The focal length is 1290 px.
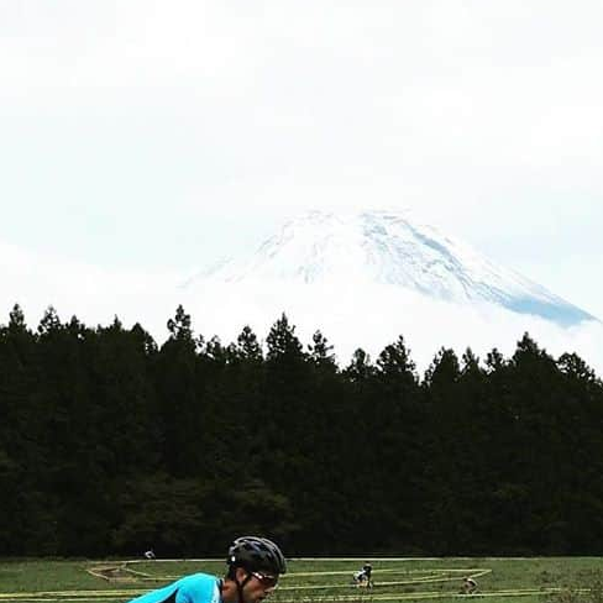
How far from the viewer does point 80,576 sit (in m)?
71.1

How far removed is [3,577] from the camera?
7066cm

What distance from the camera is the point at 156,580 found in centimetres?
6850

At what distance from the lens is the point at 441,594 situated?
58537mm

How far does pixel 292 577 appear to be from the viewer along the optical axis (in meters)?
69.6
